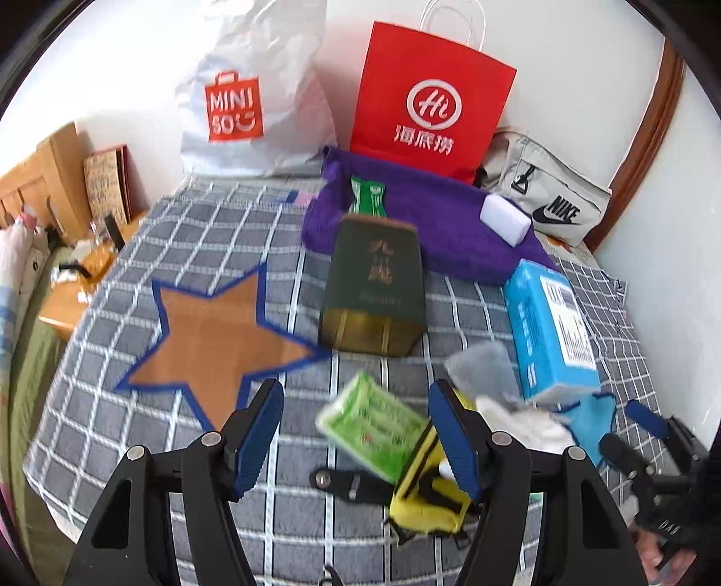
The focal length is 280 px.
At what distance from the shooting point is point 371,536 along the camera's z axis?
154 millimetres

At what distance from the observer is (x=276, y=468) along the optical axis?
17.3 centimetres

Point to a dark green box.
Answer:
(374, 289)

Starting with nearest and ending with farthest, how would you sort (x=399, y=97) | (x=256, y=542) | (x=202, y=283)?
1. (x=256, y=542)
2. (x=202, y=283)
3. (x=399, y=97)

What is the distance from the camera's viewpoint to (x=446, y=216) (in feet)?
1.304

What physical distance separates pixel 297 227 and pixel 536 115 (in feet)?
1.836

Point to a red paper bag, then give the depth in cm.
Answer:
(428,104), 31.8 cm

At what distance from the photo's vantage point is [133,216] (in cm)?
53.5

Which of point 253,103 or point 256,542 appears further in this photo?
point 253,103

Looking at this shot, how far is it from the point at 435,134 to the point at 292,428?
44.1 cm

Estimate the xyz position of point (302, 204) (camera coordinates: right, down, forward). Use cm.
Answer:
(-7.3, -14.7, 35.0)

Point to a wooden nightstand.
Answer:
(81, 289)

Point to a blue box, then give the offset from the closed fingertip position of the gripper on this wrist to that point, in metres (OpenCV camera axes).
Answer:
(550, 325), offset (0.196, -0.023, 0.100)

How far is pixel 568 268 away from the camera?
41.5cm

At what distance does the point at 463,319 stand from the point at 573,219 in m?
0.414

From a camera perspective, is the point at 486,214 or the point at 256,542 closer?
the point at 256,542

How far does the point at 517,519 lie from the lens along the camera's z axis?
0.137ft

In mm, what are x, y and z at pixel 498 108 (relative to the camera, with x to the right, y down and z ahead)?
(225, -324, 305)

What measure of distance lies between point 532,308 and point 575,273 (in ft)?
0.980

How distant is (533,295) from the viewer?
25.6 cm

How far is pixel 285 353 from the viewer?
22.7cm

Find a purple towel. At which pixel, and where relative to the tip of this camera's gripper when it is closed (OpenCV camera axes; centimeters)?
[442,226], offset (12.6, -16.2, 24.7)

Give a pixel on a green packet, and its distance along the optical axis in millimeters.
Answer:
(374, 428), 178 millimeters
